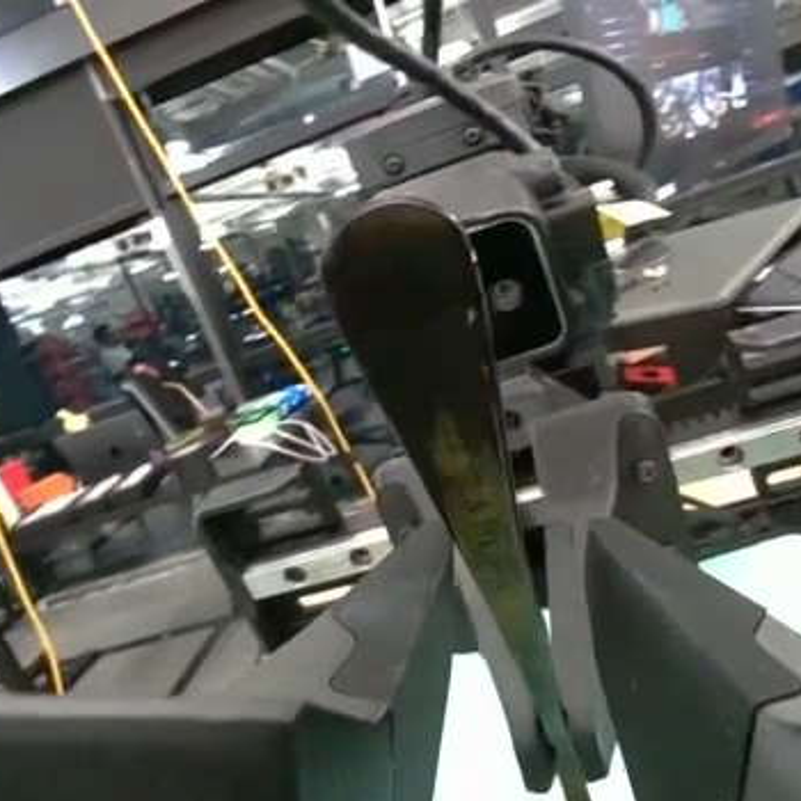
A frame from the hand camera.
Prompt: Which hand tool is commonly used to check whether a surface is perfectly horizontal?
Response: A spirit level

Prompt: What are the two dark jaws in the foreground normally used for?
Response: They are normally used for grasping and holding objects.

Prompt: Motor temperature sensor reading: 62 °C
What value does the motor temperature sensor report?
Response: The motor temperature sensor reports 62 °C.

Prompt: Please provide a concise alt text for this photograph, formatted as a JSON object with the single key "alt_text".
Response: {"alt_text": "A gripper holds a dark, shiny utensil in a cluttered indoor workspace."}

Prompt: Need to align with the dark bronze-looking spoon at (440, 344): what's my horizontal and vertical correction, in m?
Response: Shift 0.011 m to the left and 0.034 m up.

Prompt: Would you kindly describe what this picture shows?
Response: The picture shows a tilted view of a busy workspace with robotic equipment, cables and a bright surface, with a dark, glossy, long-handled item between gripper fingers in the foreground.

